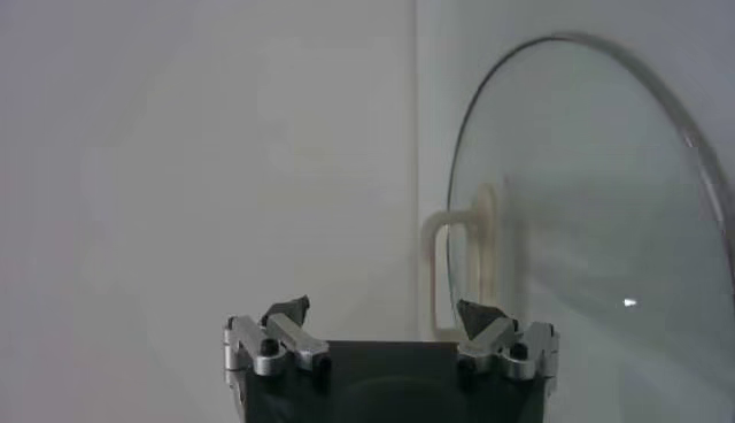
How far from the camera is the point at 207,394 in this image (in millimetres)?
578

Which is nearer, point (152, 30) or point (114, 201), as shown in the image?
point (152, 30)

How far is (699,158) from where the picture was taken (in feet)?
0.413

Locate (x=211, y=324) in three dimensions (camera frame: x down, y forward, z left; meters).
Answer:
(0.164, 0.553, 0.231)

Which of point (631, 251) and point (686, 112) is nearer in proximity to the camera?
point (686, 112)

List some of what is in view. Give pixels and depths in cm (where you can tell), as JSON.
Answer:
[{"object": "handle", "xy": [465, 269]}, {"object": "cover", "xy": [586, 195], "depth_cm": 18.2}]

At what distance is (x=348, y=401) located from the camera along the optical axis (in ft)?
0.424

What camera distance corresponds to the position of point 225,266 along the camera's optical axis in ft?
1.752

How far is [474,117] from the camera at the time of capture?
30.7cm

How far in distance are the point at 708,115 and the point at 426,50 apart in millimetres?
348

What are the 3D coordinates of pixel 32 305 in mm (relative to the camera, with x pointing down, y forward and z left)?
(127, 518, 466)

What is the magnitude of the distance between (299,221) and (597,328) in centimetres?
40.9

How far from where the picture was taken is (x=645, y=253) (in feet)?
0.490

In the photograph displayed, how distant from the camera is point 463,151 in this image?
1.107 ft

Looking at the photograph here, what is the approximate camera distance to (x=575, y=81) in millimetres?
184

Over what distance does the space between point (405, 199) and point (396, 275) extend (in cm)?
11.4

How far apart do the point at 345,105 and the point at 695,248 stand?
0.425 m

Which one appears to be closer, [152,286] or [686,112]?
[686,112]
